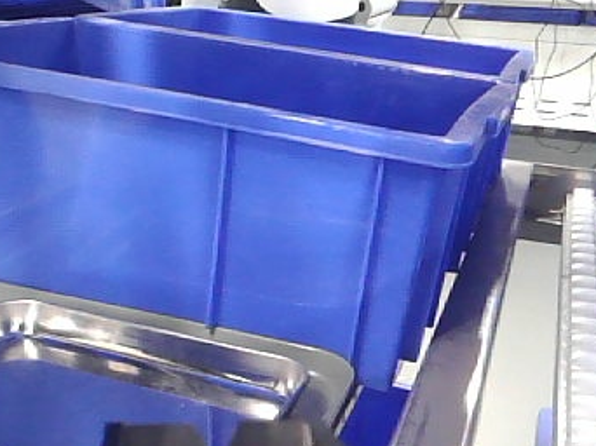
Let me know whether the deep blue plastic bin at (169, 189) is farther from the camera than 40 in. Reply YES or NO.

NO

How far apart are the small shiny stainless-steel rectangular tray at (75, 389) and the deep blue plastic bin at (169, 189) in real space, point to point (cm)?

Around 14.5 cm, point to point.

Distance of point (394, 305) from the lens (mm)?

543 mm, roughly.

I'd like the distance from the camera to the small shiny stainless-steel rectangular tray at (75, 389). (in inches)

Roughly 20.4 in.

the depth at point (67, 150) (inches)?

22.8 in or so.

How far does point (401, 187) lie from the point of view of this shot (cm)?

Somewhere near 52.0 cm.

